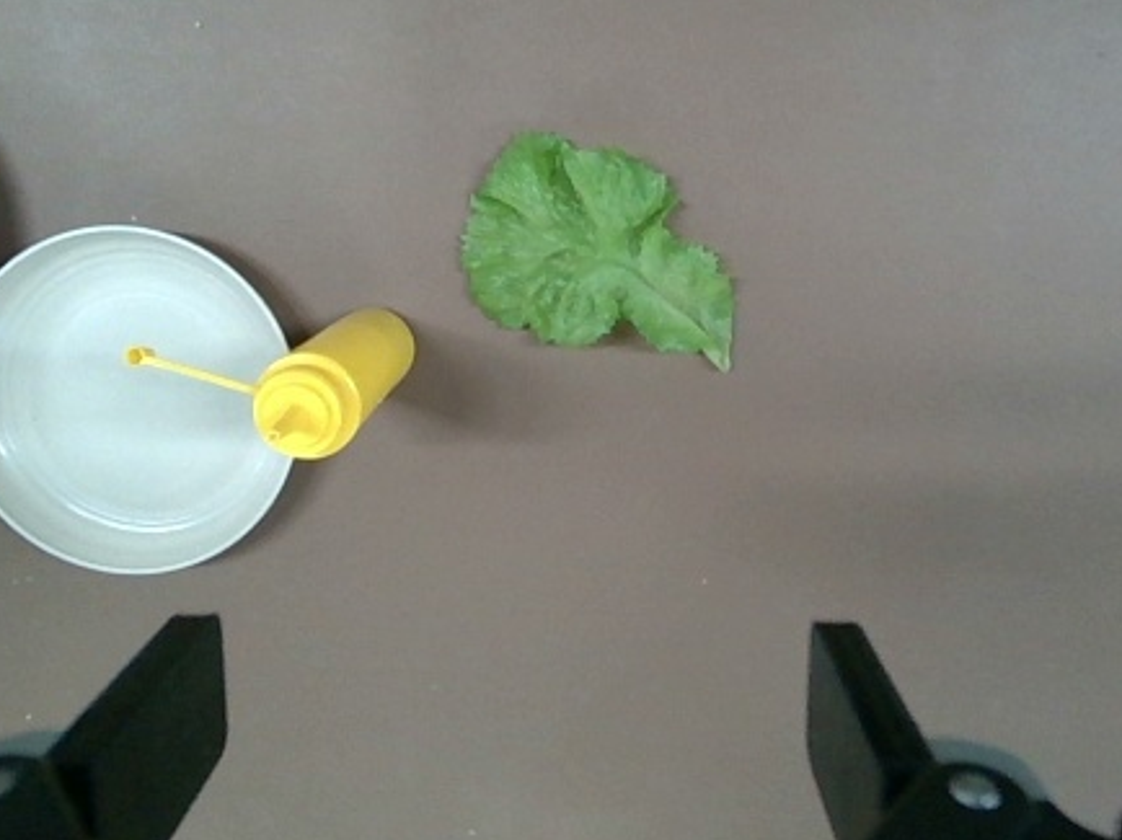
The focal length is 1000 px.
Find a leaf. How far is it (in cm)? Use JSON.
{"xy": [575, 252], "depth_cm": 55.1}
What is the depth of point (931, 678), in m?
0.590
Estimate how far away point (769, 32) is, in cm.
54.9
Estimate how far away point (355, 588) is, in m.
0.590
